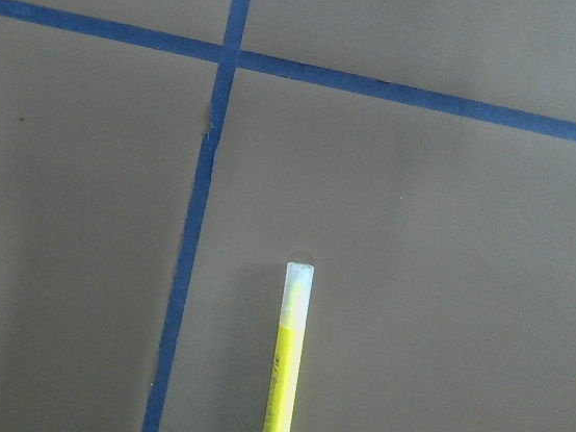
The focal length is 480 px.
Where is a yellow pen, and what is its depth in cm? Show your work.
Location: (299, 273)
Edges: (276, 346), (300, 350)
Span in the image = sqrt((300 - 276)^2 + (350 - 346)^2) = 24 px
True span ≈ 1.4 cm
Depth = focal length * true span / span in the image = 480 * 1.4 / 24 = 28.0 cm
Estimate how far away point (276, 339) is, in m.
0.287
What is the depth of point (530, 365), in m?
0.289
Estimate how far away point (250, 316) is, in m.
0.286
